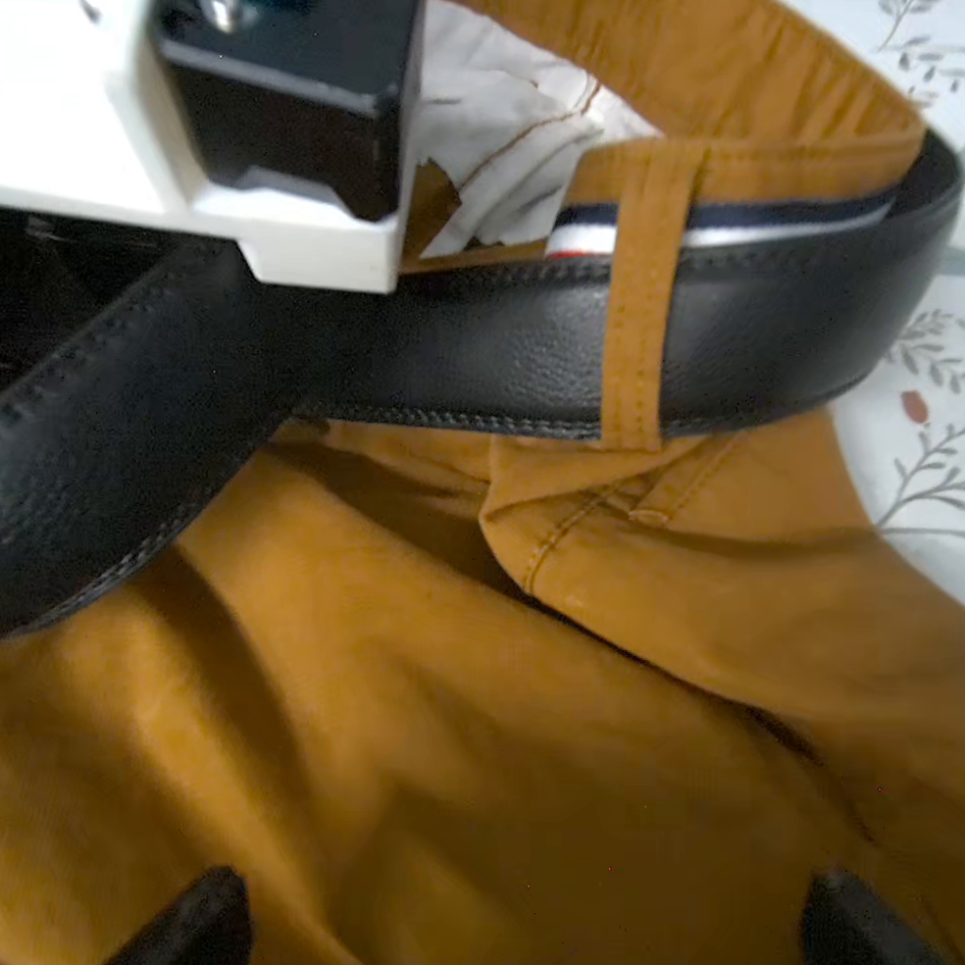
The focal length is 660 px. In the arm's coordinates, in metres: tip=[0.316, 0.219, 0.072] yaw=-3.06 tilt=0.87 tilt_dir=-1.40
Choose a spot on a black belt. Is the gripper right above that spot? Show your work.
Black belt: pixel (55, 493)
Spot straight below the gripper: (564, 877)
Error right in the picture ≈ -0.060 m
Error up in the picture ≈ 0.047 m
Picture right, in the arm's axes = (cos(yaw), sin(yaw)) = (cos(-3.06), sin(-3.06)) = (-0.997, -0.082)
Picture up, in the arm's axes = (-sin(yaw), cos(yaw)) = (0.082, -0.997)
Move = error right · picture right + error up · picture up = -0.060 · (-0.997, -0.082) + 0.047 · (0.082, -0.997) = (0.064, -0.042) m
Target = tip + move = (0.316, 0.219) + (0.064, -0.042) = (0.380, 0.177) m
Length of the move = √(0.064² + (-0.042)²) = 0.077 m
Lined up (within 0.02 m)? 0.077 ≥ 0.02, so no
